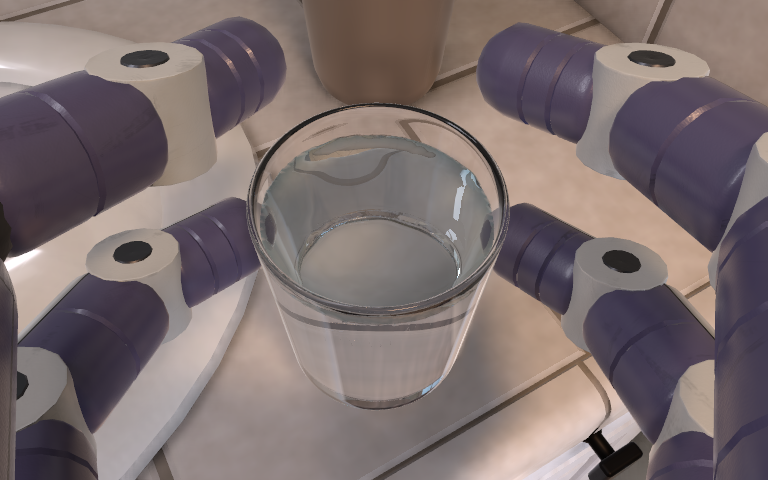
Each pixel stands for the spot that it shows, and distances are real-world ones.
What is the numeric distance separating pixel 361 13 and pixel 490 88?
0.649ft

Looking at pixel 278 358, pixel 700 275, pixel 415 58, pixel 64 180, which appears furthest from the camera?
pixel 415 58

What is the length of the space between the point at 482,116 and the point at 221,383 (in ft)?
0.758

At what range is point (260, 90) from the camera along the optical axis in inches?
6.73

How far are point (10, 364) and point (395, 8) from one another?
30.2cm

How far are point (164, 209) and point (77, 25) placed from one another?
0.191m

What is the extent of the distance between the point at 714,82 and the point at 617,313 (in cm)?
6.3

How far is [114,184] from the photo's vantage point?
133mm

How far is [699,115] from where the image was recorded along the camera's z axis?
0.427 ft

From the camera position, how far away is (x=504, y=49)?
0.170 m

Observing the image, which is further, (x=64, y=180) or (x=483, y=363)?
(x=483, y=363)

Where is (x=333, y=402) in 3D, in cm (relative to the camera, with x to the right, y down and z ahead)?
(-2.4, 7.7, 30.8)

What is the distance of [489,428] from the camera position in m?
0.301

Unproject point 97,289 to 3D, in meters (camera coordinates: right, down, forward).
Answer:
(-0.075, 0.013, 0.170)

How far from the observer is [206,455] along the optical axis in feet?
0.960

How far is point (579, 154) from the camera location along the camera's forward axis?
0.165 metres

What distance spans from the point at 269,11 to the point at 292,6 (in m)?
0.018

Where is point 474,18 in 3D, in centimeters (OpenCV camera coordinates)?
(6.6, -16.2, 47.5)

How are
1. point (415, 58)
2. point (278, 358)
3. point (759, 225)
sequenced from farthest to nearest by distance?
point (415, 58)
point (278, 358)
point (759, 225)

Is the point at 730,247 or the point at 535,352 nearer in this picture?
the point at 730,247

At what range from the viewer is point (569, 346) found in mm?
327

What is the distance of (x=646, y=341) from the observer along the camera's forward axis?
0.161m

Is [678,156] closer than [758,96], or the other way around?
[678,156]
